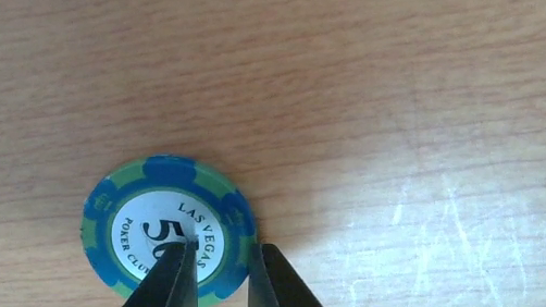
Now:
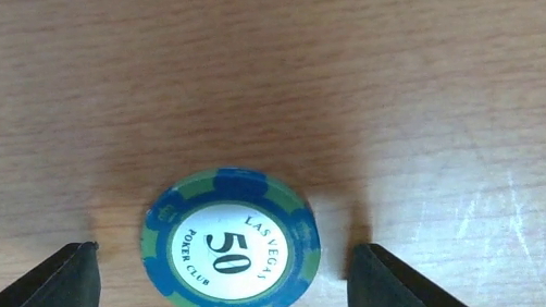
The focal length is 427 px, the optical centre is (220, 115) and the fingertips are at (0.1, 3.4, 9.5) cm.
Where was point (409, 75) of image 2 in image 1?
[328, 59]
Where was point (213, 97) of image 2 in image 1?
[139, 86]
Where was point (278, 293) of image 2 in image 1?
[220, 280]
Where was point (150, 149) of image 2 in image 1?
[83, 139]
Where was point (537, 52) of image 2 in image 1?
[452, 32]
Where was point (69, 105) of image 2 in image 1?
[5, 96]
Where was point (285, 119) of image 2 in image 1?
[209, 106]
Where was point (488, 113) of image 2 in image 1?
[411, 95]
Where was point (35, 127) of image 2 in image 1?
out of view
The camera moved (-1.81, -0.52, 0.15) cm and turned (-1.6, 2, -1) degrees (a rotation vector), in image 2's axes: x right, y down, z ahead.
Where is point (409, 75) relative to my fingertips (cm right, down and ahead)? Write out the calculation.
Match in image 1: (328, 59)
Lens distortion: small
Corrected for the turn = (328, 59) rotated by (1.6, -2, 1) degrees = (314, 49)
Disparity in x = 314 - 409 = -95 px
Pixels from centre = 314 - 220 = 94 px
Depth = (focal length * move right - pixels from centre * move ahead) / disparity = (427 * (-1.81) - 94 * 0.15) / (-95) = (-772.87 - 14.1) / (-95) = -786.97 / (-95) = 8.3 cm
Right of the camera = (x - centre x) * depth / focal length = (409 - 220) * 8.3 / 427 = 3.7 cm
Down from the camera = (y - centre y) * depth / focal length = (75 - 115) * 8.3 / 427 = -0.8 cm
From the fingertips = (right, down, depth) - fingertips = (3.7, -0.8, 8.3) - (0.1, 3.4, 9.5) = (3.6, -4.2, -1.2) cm
Between the fingers? no
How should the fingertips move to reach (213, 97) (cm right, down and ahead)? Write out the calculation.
Match in image 1: (139, 86)
Lens distortion: small
Corrected for the turn = (139, 86) rotated by (1.6, -2, 1) degrees = (124, 72)
Disparity in x = 124 - 213 = -89 px
Pixels from centre = 124 - 220 = -96 px
Depth = (focal length * move right - pixels from centre * move ahead) / disparity = (427 * (-1.81) - (-96) * 0.15) / (-89) = (-772.87 - (-14.4)) / (-89) = -758.47 / (-89) = 8.5 cm
Right of the camera = (x - centre x) * depth / focal length = (213 - 220) * 8.5 / 427 = -0.1 cm
Down from the camera = (y - centre y) * depth / focal length = (97 - 115) * 8.5 / 427 = -0.4 cm
From the fingertips = (right, down, depth) - fingertips = (-0.1, -0.4, 8.5) - (0.1, 3.4, 9.5) = (-0.2, -3.8, -1.0) cm
Between the fingers? no
